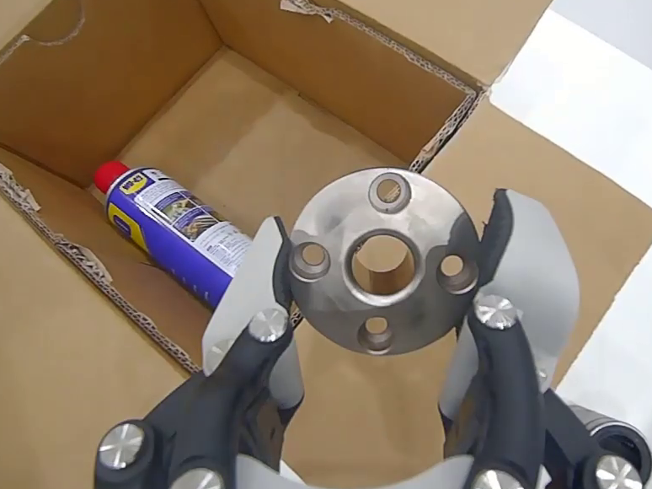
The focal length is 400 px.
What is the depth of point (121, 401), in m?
0.203
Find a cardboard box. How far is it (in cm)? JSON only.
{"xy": [322, 2], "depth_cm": 27.5}
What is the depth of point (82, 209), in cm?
33.1
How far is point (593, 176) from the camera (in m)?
0.223
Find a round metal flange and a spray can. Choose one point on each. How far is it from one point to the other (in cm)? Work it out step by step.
Round metal flange: pixel (363, 206), depth ≈ 10.9 cm
Spray can: pixel (201, 249), depth ≈ 31.7 cm
Difference across the image ≈ 13.2 cm
Depth difference = 31.7 - 10.9 = 20.8 cm
Straight-line distance = √(difference across the image² + depth difference²) = √(13.2² + 20.8²) = 24.6 cm
